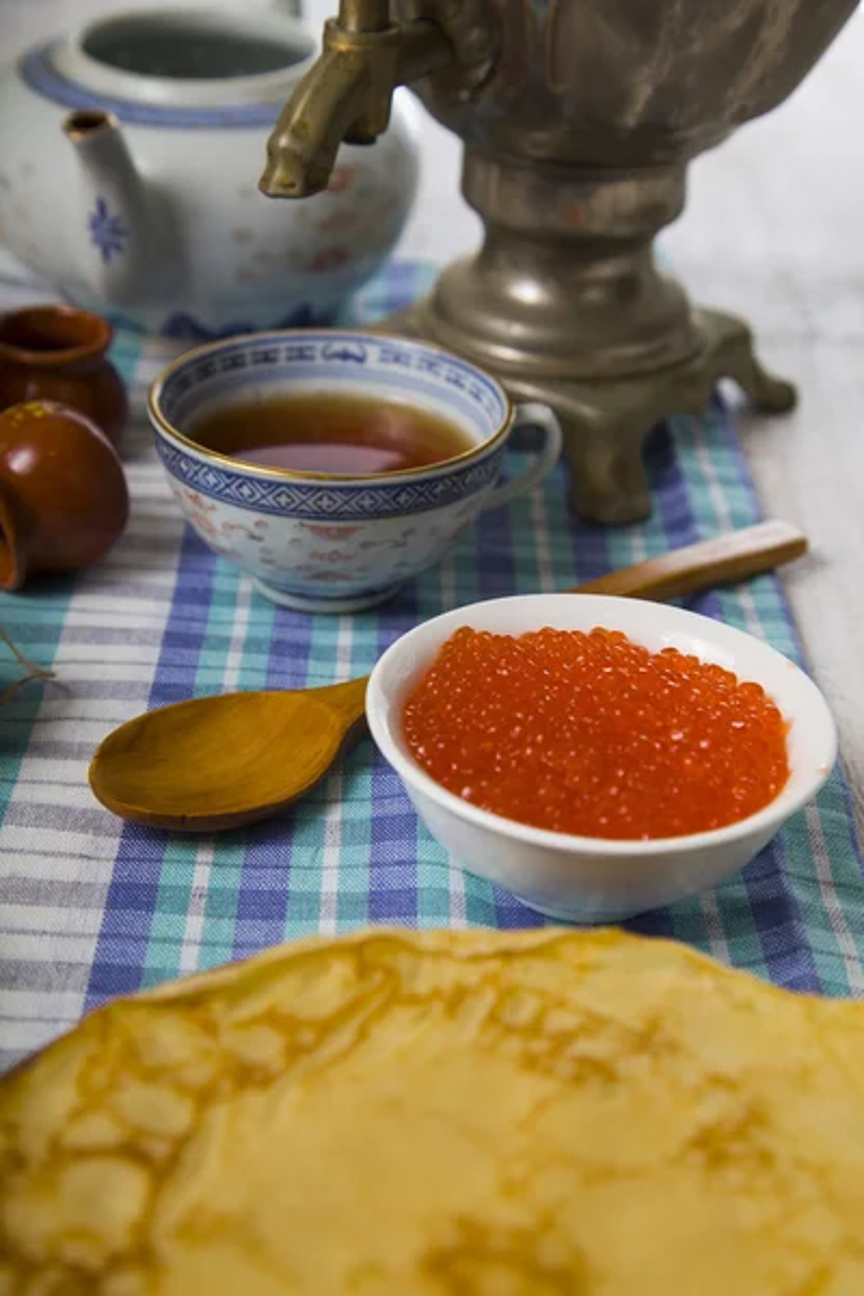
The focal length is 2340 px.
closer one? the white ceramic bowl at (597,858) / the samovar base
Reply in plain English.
The white ceramic bowl at (597,858) and the samovar base differ in depth, and the closer of them is the white ceramic bowl.

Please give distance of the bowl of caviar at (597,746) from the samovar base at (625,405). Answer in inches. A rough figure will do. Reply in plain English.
In the real scene, the bowl of caviar at (597,746) and the samovar base at (625,405) are separated by 9 inches, point to point.

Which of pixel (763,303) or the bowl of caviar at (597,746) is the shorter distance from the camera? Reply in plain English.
Measured from the camera, the closer of pixel (763,303) and the bowl of caviar at (597,746) is the bowl of caviar at (597,746).

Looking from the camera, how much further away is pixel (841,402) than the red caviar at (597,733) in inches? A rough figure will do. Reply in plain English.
The difference in camera distance, pixel (841,402) minus the red caviar at (597,733), is 11 inches.

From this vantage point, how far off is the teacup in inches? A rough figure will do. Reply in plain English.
Measured from the camera, the teacup is 24 inches away.

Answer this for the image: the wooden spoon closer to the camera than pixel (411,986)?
No.

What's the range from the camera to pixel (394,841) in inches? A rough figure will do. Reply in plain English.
The estimated depth of pixel (394,841) from the camera is 22 inches.

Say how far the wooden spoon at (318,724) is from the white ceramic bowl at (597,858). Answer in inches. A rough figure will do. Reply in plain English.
The estimated distance from the white ceramic bowl at (597,858) to the wooden spoon at (318,724) is 4 inches.

